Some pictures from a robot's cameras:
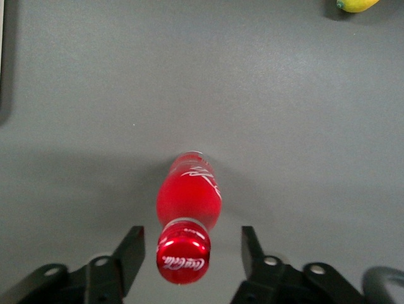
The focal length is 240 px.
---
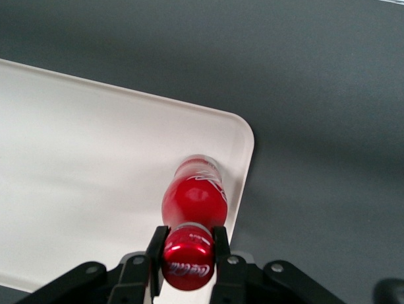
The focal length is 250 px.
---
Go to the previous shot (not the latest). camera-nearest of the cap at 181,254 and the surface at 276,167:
The cap at 181,254
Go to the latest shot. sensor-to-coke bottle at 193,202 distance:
17 cm
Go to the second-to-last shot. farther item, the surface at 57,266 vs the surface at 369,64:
The surface at 369,64
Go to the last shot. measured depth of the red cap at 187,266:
12 cm
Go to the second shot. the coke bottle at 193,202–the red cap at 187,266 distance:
5 cm
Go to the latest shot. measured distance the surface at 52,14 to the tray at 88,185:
21 cm
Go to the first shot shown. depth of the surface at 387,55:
29 cm
